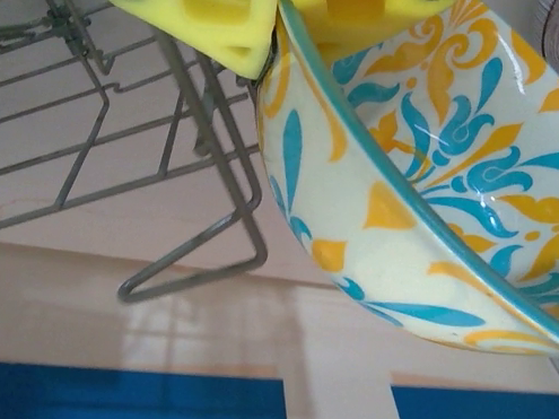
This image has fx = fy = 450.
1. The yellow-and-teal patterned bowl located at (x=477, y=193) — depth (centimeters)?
14.3 centimeters.
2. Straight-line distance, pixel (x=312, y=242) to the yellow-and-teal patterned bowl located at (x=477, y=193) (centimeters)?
8.2 centimeters.
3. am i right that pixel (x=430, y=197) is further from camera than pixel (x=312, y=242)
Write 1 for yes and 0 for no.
1
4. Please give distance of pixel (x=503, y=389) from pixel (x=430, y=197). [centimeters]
49.0 centimeters.
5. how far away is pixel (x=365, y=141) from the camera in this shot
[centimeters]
6.2 centimeters.
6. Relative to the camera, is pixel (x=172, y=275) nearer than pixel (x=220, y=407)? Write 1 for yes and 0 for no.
0
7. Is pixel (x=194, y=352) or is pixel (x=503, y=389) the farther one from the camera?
Pixel (x=503, y=389).
